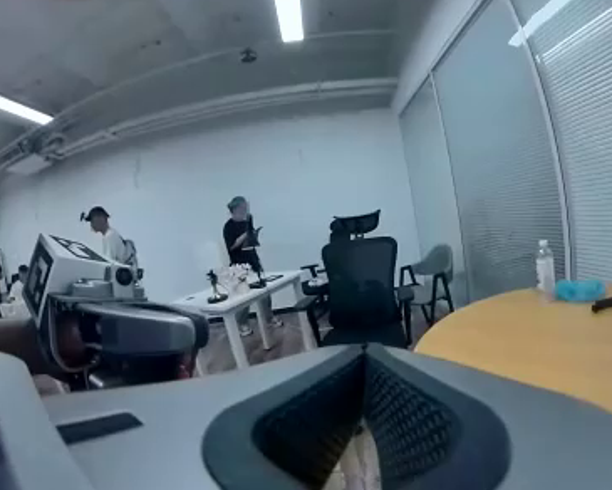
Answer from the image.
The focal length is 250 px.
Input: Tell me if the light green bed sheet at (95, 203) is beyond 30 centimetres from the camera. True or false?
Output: Not found.
Input: Locate the round wooden table and estimate the distance from the camera (centimeters).
Output: (572, 351), 38 centimetres
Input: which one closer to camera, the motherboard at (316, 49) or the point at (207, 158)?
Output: Not found.
